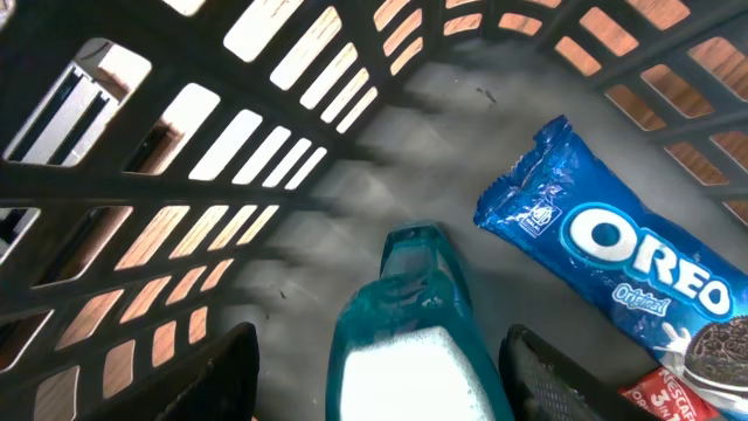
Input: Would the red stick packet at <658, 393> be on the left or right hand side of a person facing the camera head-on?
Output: left
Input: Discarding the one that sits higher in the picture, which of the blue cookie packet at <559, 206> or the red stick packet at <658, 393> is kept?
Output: the red stick packet
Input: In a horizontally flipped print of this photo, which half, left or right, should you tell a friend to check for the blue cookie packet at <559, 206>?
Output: left
